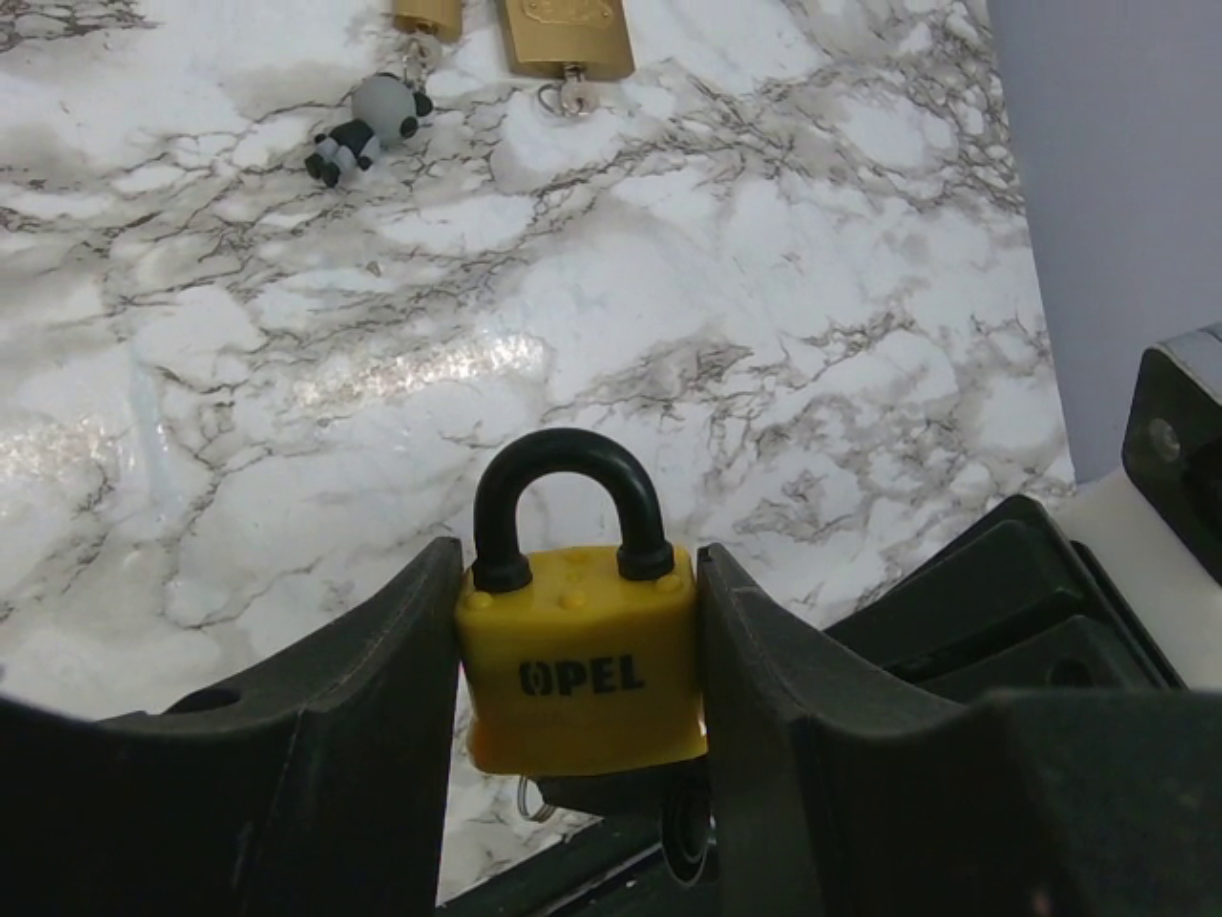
Subtracting the camera distance of the panda charm seen at <388, 106> from that of the yellow padlock seen at <579, 635>, is the result positive or negative? Format: JSON
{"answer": "negative"}
Would a block dropped immediately to the image-right of the yellow padlock seen at <579, 635> crowd the space between the yellow padlock seen at <579, 635> and the panda charm seen at <388, 106>? Format: JSON
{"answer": "no"}
Would it be correct to say the yellow padlock seen at <579, 635> sits farther from the lens than the panda charm seen at <388, 106>? Format: JSON
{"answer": "no"}
Which direction of camera yaw, left or right, would take the panda charm seen at <388, 106> farther from the middle of the image? Format: JSON
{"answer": "right"}
If the screen darkens row by row starting at the bottom, which of the panda charm seen at <388, 106> or the yellow padlock seen at <579, 635> goes dark first? Format: JSON
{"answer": "the yellow padlock"}
With pixel rows counted downward from the top edge, which has the larger row number, the yellow padlock seen at <579, 635> or the panda charm seen at <388, 106>? Format: JSON
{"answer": "the yellow padlock"}
